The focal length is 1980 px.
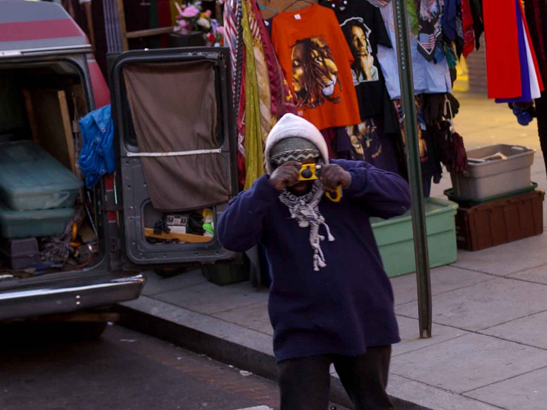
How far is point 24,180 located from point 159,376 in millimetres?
2243

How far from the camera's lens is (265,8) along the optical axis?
1520cm

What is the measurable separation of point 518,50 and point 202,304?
3114 mm

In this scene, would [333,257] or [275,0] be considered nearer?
[333,257]

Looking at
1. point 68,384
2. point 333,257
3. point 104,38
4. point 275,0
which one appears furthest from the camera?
point 104,38

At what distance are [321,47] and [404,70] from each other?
2.77m

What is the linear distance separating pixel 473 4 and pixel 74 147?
10.9ft

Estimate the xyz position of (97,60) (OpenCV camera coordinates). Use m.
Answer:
(-1.76, -1.44, 19.70)

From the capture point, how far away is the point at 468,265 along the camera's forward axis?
51.1 ft

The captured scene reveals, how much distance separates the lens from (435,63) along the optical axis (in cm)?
1557

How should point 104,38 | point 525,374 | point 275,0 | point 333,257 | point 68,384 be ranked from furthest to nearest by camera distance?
1. point 104,38
2. point 275,0
3. point 68,384
4. point 525,374
5. point 333,257

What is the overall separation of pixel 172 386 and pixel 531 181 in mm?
6351

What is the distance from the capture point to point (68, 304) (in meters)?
12.8

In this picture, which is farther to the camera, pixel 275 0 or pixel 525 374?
pixel 275 0

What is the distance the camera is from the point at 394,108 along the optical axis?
15655 millimetres

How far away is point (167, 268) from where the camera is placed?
13469 millimetres

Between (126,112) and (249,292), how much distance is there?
10.0 feet

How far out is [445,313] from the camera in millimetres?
13330

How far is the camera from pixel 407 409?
10.5 m

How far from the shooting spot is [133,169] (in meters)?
13.1

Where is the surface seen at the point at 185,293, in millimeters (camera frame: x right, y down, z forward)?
(-714, 718, 16112)

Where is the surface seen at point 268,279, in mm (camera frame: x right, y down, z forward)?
(-37, 590, 15598)
